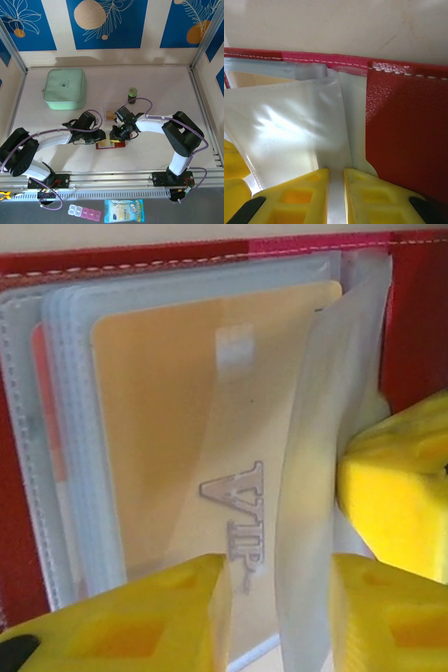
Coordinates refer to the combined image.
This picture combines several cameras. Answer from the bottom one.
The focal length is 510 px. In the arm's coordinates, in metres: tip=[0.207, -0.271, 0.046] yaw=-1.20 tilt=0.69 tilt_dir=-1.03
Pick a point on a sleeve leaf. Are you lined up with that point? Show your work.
Sleeve leaf: pixel (329, 404)
Going straight down, the gripper lands at: (225, 535)
Gap right in the picture ≈ 0.030 m
Gap up in the picture ≈ 0.022 m
Picture right, in the arm's axes = (cos(yaw), sin(yaw)) = (cos(-1.20), sin(-1.20)) = (0.362, -0.932)
Picture up, in the arm's axes = (-sin(yaw), cos(yaw)) = (0.932, 0.362)
Move = gap right × picture right + gap up × picture up = 0.030 × (0.362, -0.932) + 0.022 × (0.932, 0.362) = (0.031, -0.020) m
Goal = tip + move = (0.207, -0.271) + (0.031, -0.020) = (0.238, -0.291) m
Length of the move = √(0.031² + (-0.020)²) = 0.037 m
Lined up (within 0.02 m)? 0.037 ≥ 0.02, so no
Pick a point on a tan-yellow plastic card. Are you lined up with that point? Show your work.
Tan-yellow plastic card: pixel (178, 417)
Going straight down, the gripper lands at: (225, 535)
Gap right in the picture ≈ -0.008 m
Gap up in the picture ≈ 0.029 m
Picture right, in the arm's axes = (cos(yaw), sin(yaw)) = (cos(-1.20), sin(-1.20)) = (0.362, -0.932)
Picture up, in the arm's axes = (-sin(yaw), cos(yaw)) = (0.932, 0.362)
Move = gap right × picture right + gap up × picture up = -0.008 × (0.362, -0.932) + 0.029 × (0.932, 0.362) = (0.024, 0.018) m
Goal = tip + move = (0.207, -0.271) + (0.024, 0.018) = (0.231, -0.253) m
Length of the move = √(0.024² + 0.018²) = 0.030 m
Lined up (within 0.02 m)? 0.030 ≥ 0.02, so no
